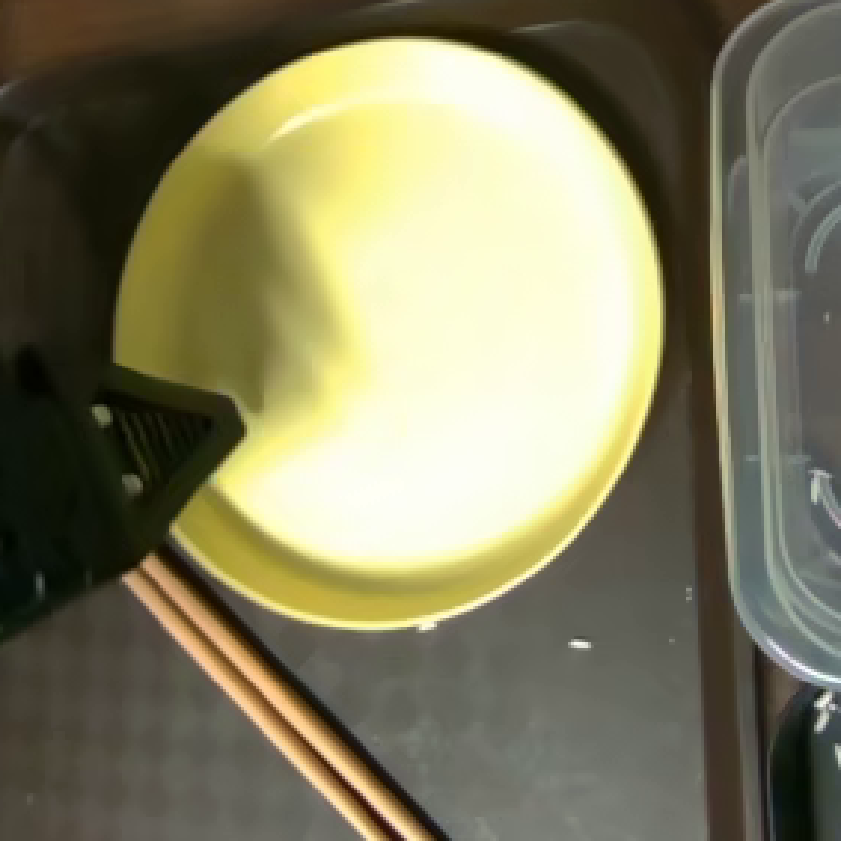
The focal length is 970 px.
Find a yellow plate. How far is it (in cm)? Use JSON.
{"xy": [390, 271], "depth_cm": 32.0}
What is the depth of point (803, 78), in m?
0.198
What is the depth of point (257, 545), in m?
0.321
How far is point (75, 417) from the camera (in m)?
0.243
